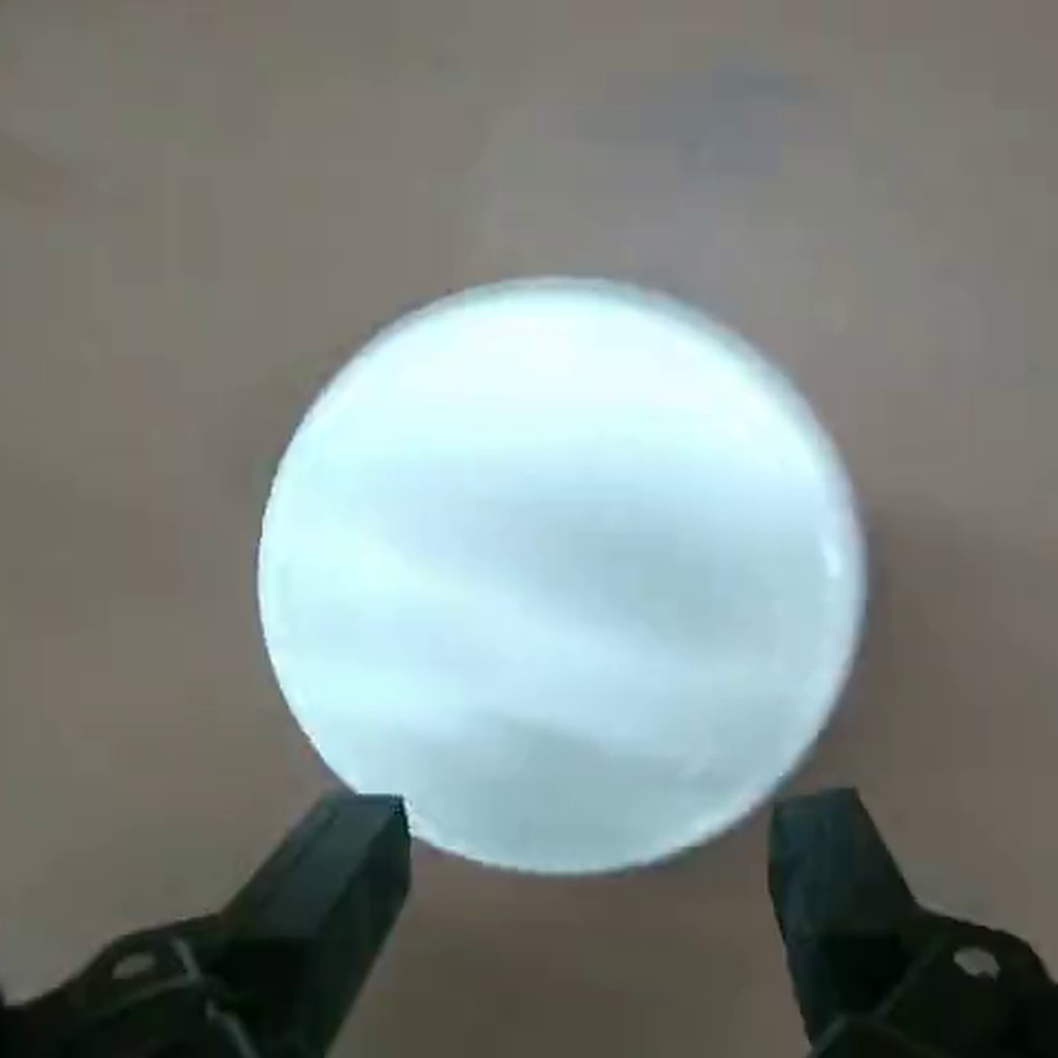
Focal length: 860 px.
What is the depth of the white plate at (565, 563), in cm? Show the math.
Real size ≈ 16.7 cm
Opposite edges: (320, 396), (803, 751)
Size in the image = √((803 − 320)² + (751 − 396)²) = 599 px
Depth = focal length × real size / size in the image = 860 × 16.7 / 599 = 24.0 cm
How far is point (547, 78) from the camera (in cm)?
23.8
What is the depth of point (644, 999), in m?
0.29
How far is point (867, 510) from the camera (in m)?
0.25
